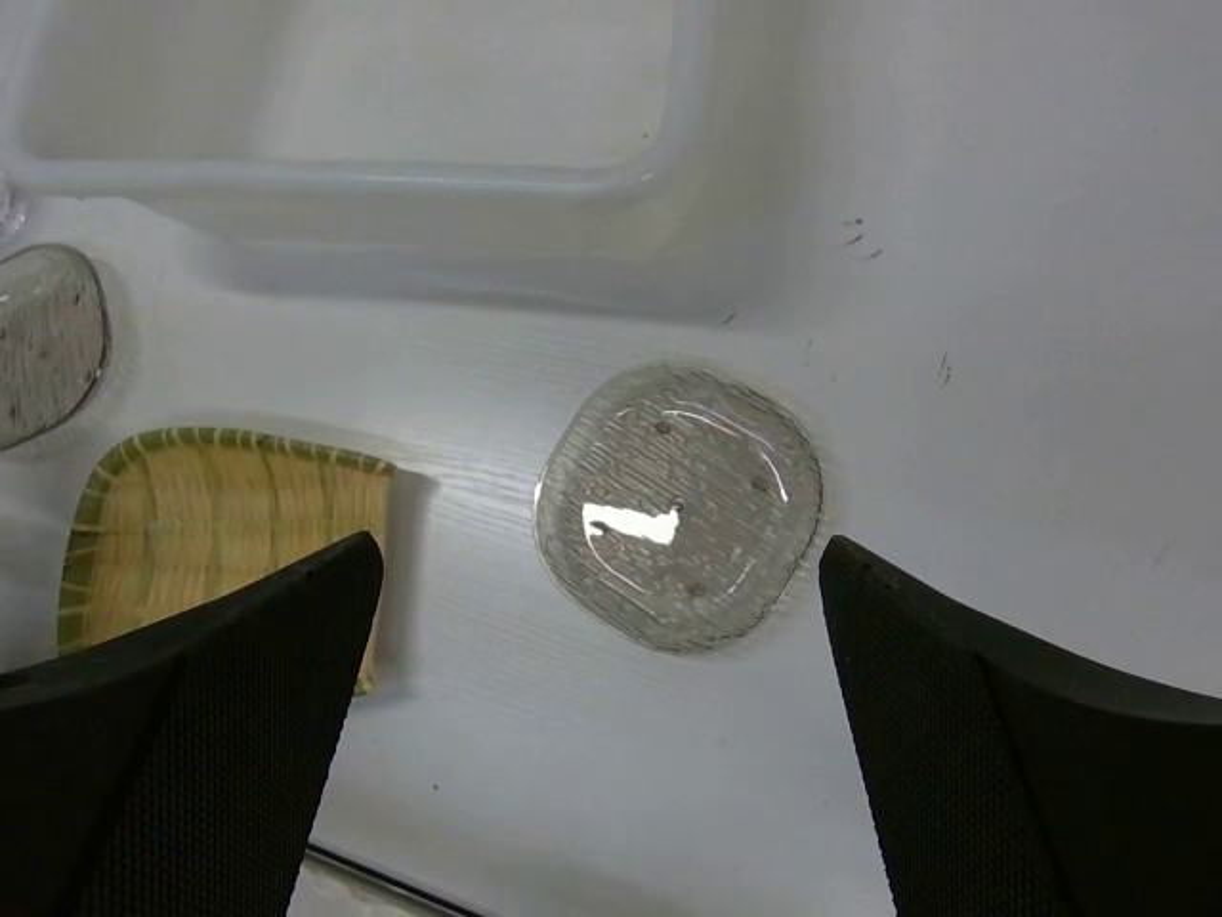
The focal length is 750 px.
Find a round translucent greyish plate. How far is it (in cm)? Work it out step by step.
Pixel: (680, 488)
Endpoints: (608, 622), (748, 389)
Size in pixels = √((748 - 608)² + (622 - 389)²) = 272 px
Actual size ≈ 14.7 cm
Depth = focal length × actual size / size in pixels = 750 × 14.7 / 272 = 40.5 cm
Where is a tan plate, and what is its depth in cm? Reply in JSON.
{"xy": [188, 511], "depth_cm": 46.4}
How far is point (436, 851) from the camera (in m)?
0.400
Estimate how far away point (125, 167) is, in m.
0.382
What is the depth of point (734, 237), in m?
0.433
